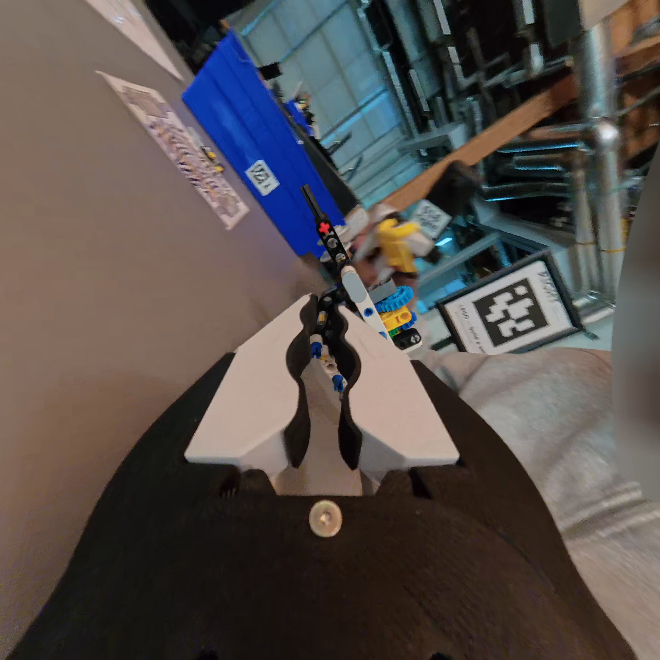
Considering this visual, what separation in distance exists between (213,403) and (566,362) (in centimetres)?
41.9

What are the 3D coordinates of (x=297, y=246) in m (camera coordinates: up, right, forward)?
(0.147, -0.058, 0.487)

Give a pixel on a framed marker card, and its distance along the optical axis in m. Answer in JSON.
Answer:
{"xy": [510, 310], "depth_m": 0.769}

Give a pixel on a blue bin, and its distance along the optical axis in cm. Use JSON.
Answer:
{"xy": [250, 143], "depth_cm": 39.8}

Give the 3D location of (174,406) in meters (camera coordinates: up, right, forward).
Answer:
(-0.021, -0.043, 0.077)

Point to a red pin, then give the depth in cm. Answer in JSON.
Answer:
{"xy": [325, 227], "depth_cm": 14.2}

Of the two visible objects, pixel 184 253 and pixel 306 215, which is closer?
pixel 184 253

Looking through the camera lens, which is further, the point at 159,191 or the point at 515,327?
the point at 515,327

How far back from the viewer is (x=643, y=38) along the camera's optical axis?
2096mm

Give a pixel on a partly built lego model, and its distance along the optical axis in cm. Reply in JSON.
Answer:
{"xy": [330, 321], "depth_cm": 13.4}

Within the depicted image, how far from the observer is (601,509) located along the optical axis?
217 millimetres

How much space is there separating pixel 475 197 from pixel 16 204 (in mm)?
4856

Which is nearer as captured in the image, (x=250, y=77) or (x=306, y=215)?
(x=250, y=77)

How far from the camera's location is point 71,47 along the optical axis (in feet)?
0.68

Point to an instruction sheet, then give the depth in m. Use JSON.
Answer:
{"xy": [182, 150], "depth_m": 0.289}

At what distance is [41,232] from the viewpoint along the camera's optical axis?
0.12 m

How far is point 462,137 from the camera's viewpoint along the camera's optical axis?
11.979ft

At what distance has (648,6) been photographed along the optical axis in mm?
2052

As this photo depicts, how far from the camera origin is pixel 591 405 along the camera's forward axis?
284 millimetres

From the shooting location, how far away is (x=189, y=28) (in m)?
1.81

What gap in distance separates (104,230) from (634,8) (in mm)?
3849

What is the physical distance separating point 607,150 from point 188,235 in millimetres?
2856
